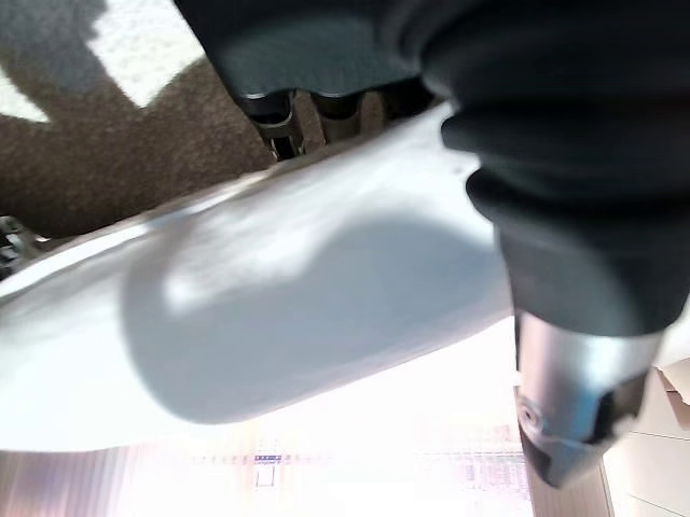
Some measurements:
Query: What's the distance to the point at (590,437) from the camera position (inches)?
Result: 3.0 in
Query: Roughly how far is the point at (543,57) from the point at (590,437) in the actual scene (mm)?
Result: 78 mm
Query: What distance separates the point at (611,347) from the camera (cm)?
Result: 6.3 cm
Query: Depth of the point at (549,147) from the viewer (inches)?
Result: 2.0 in
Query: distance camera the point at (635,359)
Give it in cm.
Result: 6.4 cm
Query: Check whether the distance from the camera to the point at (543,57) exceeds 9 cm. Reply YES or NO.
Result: NO
